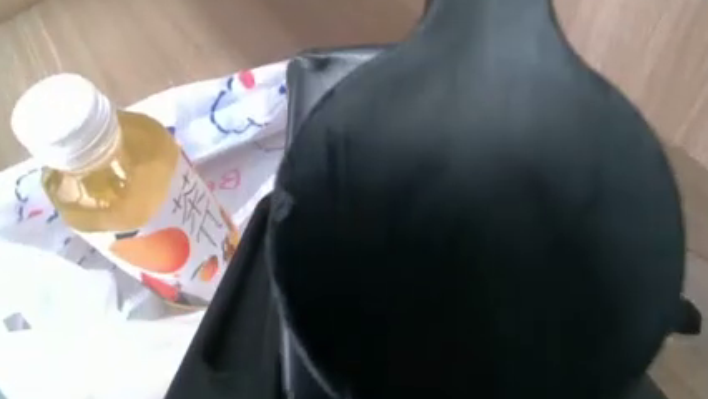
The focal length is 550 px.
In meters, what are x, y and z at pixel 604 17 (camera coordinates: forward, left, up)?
(0.350, -0.155, 0.113)

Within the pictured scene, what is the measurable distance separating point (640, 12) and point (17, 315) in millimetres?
397

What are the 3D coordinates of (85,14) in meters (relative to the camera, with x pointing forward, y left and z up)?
(0.540, 0.268, 0.185)

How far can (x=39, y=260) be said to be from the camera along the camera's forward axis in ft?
1.123

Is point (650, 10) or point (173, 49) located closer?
point (650, 10)

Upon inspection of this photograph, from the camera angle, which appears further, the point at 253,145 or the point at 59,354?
the point at 253,145

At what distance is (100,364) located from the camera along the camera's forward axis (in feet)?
0.878

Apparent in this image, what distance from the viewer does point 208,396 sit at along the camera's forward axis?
0.248 feet

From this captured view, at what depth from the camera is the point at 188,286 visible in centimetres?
32.1

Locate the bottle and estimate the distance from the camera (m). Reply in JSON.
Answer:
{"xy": [110, 168], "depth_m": 0.242}

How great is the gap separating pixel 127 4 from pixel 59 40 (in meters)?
0.075

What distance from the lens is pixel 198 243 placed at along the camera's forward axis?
30.6cm

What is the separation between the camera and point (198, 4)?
52.6cm

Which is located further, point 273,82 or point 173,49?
point 173,49

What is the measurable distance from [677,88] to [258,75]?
258mm

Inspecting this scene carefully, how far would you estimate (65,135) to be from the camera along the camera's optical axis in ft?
0.729

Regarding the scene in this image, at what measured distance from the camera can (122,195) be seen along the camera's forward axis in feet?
0.816

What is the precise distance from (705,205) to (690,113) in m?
0.060
